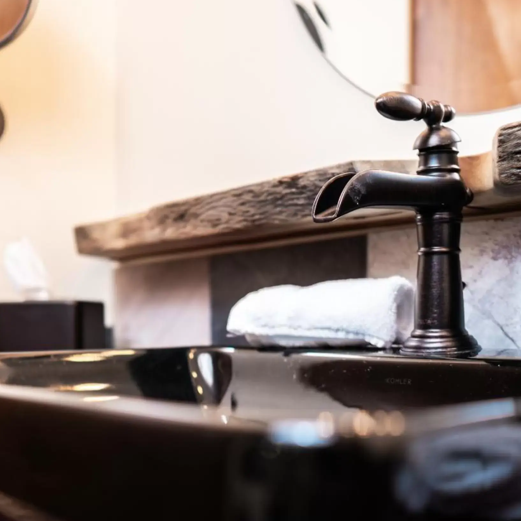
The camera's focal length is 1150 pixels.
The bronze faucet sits 97.4 centimetres from the camera.
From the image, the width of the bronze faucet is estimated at 13.1 centimetres.
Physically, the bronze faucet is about 22.5 centimetres in length.
